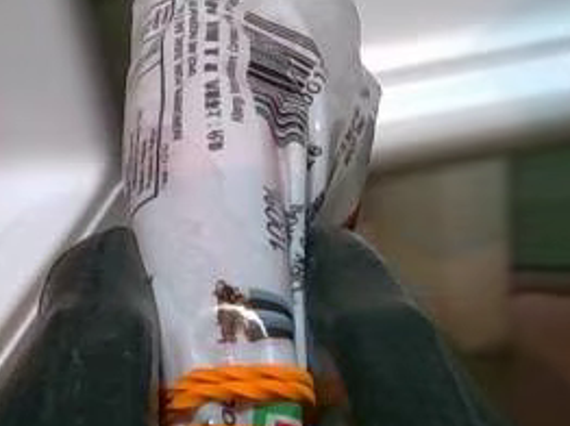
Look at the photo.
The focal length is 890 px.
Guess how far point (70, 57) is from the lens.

roughly 0.42 m

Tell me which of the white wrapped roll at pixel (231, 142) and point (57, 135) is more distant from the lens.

point (57, 135)

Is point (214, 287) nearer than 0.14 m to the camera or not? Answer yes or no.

yes

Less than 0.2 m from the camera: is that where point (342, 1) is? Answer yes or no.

yes

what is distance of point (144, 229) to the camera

roughly 0.09 m

